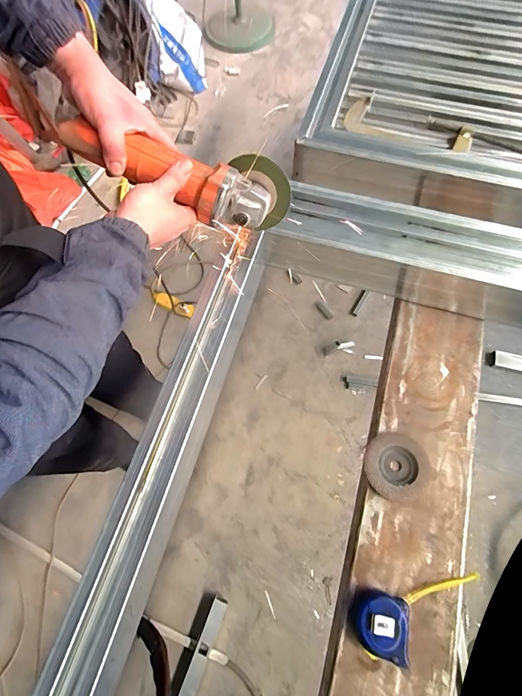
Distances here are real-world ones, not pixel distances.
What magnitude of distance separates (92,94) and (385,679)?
79.1cm

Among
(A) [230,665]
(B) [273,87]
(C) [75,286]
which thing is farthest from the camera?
(B) [273,87]

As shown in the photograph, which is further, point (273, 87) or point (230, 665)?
point (273, 87)

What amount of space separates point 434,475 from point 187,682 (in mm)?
953

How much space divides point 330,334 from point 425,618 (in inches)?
38.47

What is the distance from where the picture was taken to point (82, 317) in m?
0.32

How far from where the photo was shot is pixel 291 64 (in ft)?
6.24

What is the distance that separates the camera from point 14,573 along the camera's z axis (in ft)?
3.46

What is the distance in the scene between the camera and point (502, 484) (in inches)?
44.04

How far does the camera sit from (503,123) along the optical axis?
0.68 meters

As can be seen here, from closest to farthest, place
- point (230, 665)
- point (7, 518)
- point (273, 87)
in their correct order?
point (230, 665) < point (7, 518) < point (273, 87)

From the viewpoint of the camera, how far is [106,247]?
0.35 meters

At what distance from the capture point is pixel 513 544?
3.454ft

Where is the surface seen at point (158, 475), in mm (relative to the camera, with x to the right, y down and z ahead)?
(-129, 160, 426)

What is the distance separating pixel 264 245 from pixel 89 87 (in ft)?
1.02

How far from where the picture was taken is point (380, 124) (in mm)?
696

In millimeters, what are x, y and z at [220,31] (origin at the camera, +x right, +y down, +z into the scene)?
(-239, -1847, 1986)

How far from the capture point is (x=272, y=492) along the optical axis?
1.13m

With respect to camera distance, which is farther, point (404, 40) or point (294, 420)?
point (294, 420)

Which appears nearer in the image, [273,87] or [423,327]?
[423,327]

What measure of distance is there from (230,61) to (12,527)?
2404mm

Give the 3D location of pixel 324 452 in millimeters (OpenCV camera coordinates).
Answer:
(219, 360, 1173)

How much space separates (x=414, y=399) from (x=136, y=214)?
48.7 centimetres
